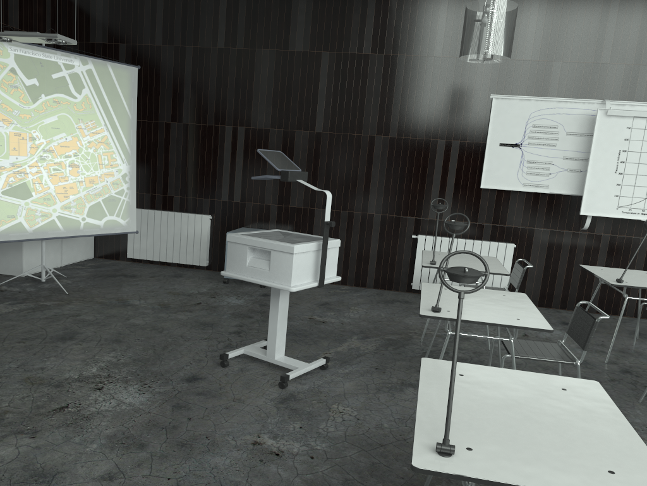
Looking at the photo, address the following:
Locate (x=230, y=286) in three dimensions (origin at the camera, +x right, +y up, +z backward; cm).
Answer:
(-102, -48, -615)

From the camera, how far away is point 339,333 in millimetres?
4785

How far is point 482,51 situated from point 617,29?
2.77 m

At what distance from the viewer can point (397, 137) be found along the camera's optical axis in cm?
626

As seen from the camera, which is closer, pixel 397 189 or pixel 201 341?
pixel 201 341

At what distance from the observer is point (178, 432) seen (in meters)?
2.92

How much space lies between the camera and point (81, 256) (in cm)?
688

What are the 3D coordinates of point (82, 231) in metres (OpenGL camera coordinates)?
(-2.46, 0.11, -5.72)

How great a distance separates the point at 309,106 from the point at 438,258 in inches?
98.1

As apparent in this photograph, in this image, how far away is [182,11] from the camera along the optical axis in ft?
21.5

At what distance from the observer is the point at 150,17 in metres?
6.63

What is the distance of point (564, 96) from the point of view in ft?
19.3

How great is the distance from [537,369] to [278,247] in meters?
2.28

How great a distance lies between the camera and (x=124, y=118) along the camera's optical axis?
19.6 ft

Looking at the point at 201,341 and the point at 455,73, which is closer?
the point at 201,341

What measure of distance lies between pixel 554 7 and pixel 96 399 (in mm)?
5639

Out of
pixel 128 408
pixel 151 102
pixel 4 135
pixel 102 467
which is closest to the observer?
pixel 102 467

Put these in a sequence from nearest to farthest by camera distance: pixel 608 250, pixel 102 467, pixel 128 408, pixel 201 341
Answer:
1. pixel 102 467
2. pixel 128 408
3. pixel 201 341
4. pixel 608 250

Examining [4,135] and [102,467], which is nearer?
[102,467]

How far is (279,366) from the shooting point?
3.93 metres

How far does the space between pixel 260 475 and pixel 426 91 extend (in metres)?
4.70

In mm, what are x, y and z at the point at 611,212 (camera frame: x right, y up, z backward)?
(2952, 314, -5748)

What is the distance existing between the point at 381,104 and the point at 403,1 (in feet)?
3.67
